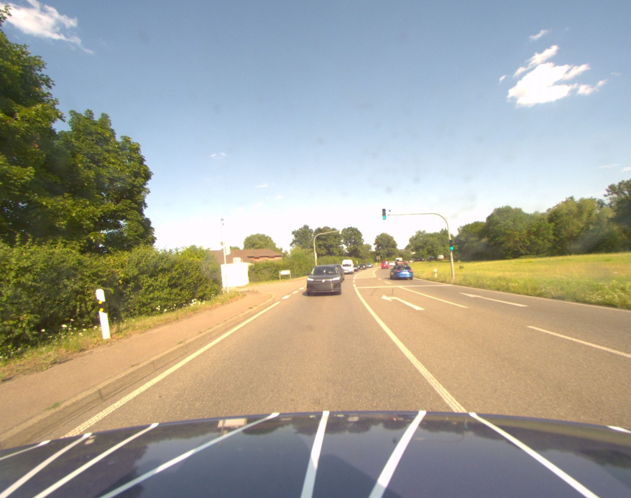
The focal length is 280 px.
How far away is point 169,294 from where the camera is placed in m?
9.83

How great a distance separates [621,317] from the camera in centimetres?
704

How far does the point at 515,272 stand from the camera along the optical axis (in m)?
20.0

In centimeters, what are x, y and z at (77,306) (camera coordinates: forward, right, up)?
(647, -526, -129)

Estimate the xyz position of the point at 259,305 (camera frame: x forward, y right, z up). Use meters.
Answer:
(11.70, -2.27, -2.34)

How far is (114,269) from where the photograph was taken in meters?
8.51

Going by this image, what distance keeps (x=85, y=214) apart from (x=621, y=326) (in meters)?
14.3

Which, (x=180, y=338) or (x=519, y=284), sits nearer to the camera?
(x=180, y=338)

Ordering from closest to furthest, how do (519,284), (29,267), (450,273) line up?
(29,267)
(519,284)
(450,273)

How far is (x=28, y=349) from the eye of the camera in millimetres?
5433

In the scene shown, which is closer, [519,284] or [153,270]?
[153,270]

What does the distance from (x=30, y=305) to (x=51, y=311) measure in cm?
47

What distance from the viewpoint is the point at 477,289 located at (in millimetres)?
15963

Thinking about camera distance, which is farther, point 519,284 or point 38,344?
point 519,284

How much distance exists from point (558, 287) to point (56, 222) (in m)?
17.4

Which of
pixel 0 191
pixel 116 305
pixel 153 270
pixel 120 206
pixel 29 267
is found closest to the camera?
pixel 29 267

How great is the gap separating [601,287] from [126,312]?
15576 mm

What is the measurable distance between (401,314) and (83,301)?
8361mm

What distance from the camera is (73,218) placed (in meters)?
8.64

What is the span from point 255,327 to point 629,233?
8786 centimetres

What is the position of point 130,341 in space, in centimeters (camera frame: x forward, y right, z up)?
(629, -405, -205)

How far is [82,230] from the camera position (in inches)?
335

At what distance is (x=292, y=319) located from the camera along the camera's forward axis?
8971 mm
